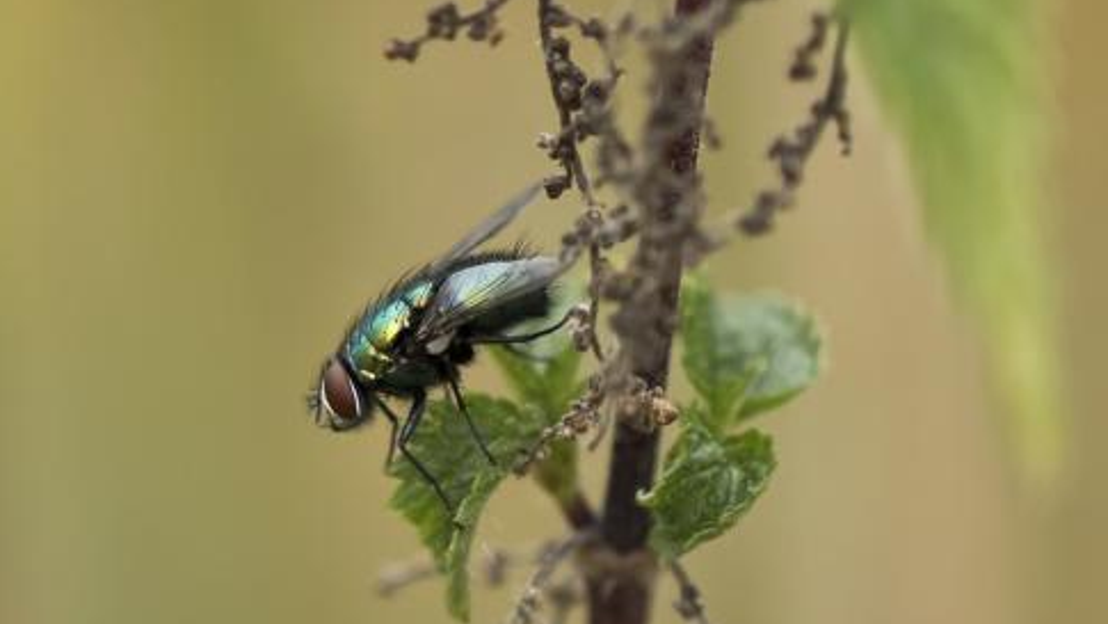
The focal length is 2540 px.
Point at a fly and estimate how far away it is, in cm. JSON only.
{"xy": [435, 334], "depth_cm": 8.3}
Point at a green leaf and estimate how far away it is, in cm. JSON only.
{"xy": [458, 481], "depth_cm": 7.3}
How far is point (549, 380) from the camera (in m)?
0.08
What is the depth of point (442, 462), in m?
0.07
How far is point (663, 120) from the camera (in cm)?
6.1
